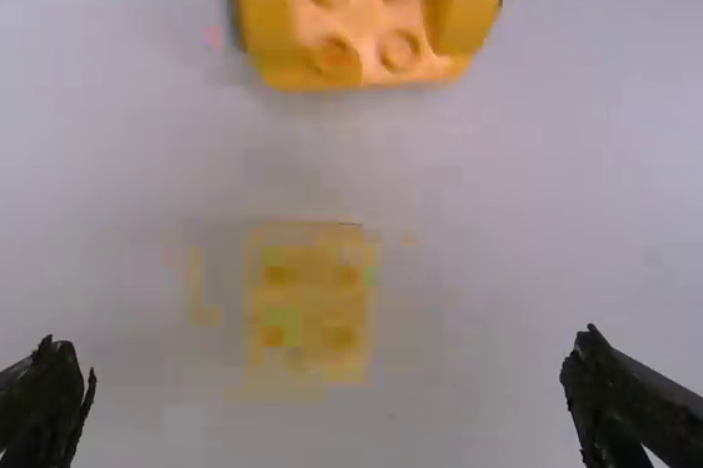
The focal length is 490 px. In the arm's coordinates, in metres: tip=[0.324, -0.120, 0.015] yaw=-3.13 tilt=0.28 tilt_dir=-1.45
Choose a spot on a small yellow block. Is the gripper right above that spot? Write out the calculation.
Small yellow block: at (309, 305)
Spot straight below the gripper: (319, 306)
Gap right in the picture ≈ -0.003 m
Gap up in the picture ≈ 0.000 m
Picture right, in the arm's axes = (cos(yaw), sin(yaw)) = (cos(-3.13), sin(-3.13)) = (-1.000, -0.012)
Picture up, in the arm's axes = (-sin(yaw), cos(yaw)) = (0.012, -1.000)
Move = gap right · picture right + gap up · picture up = -0.003 · (-1.000, -0.012) + 0.000 · (0.012, -1.000) = (0.003, 0.000) m
Goal = tip + move = (0.324, -0.120) + (0.003, 0.000) = (0.327, -0.120) m
Length of the move = √(0.003² + 0.000²) = 0.003 m
Lined up (within 0.02 m)? 0.003 < 0.02, so yes
